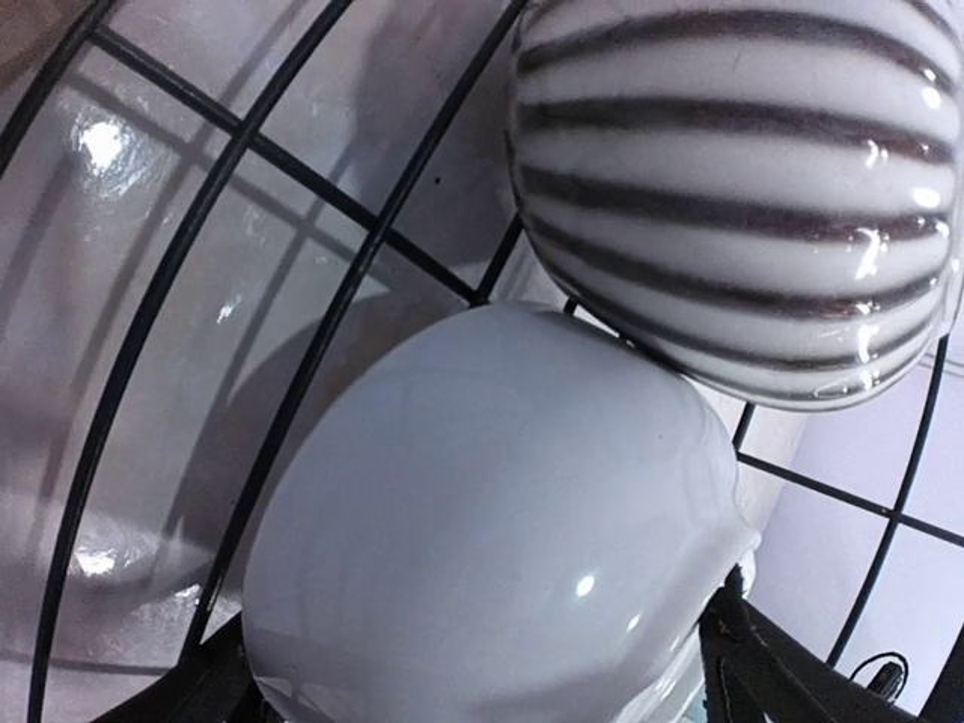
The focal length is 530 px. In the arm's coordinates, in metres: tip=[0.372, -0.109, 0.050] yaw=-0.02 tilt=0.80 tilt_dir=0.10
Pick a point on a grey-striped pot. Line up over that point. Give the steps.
Grey-striped pot: at (738, 196)
Spot straight below the gripper: (359, 529)
Error right in the image ≈ 0.010 m
Error up in the image ≈ 0.078 m
Image right, in the arm's axes = (cos(yaw), sin(yaw)) = (cos(-0.02), sin(-0.02)) = (1.000, -0.020)
Image up, in the arm's axes = (-sin(yaw), cos(yaw)) = (0.020, 1.000)
Move = error right × image right + error up × image up = 0.010 × (1.000, -0.020) + 0.078 × (0.020, 1.000) = (0.012, 0.078) m
Goal = tip + move = (0.372, -0.109) + (0.012, 0.078) = (0.384, -0.031) m
Length of the move = √(0.012² + 0.078²) = 0.079 m
Lined up to begin with (within 0.02 m)? 0.079 ≥ 0.02, so no
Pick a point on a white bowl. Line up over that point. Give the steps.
White bowl: at (482, 512)
Spot straight below the gripper: (359, 529)
Error right in the image ≈ -0.012 m (measured parallel to the ground, though from here the point appears right of the landing spot)
Error up in the image ≈ 0.040 m
Image right, in the arm's axes = (cos(yaw), sin(yaw)) = (cos(-0.02), sin(-0.02)) = (1.000, -0.020)
Image up, in the arm's axes = (-sin(yaw), cos(yaw)) = (0.020, 1.000)
Move = error right × image right + error up × image up = -0.012 × (1.000, -0.020) + 0.040 × (0.020, 1.000) = (-0.011, 0.040) m
Goal = tip + move = (0.372, -0.109) + (-0.011, 0.040) = (0.361, -0.069) m
Length of the move = √((-0.011)² + 0.040²) = 0.041 m
Lined up to begin with (within 0.02 m)? 0.041 ≥ 0.02, so no
